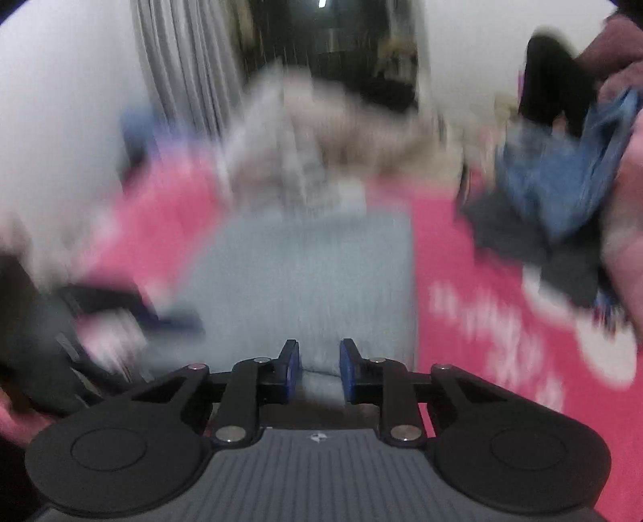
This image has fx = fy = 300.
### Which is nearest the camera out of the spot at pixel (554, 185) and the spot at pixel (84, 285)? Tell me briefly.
Should be the spot at pixel (84, 285).

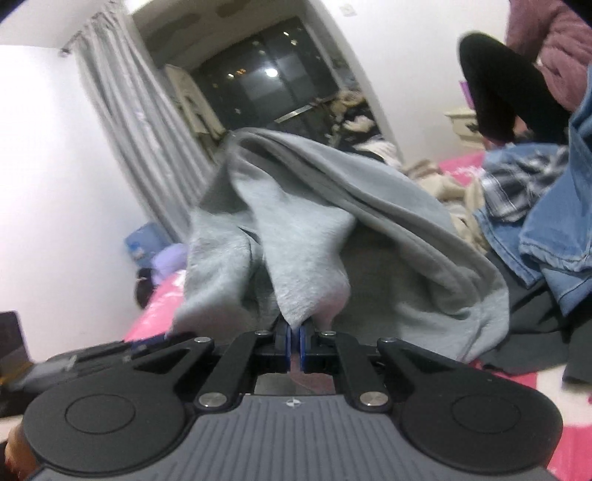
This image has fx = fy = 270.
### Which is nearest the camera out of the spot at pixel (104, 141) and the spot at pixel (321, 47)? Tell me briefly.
Should be the spot at pixel (104, 141).

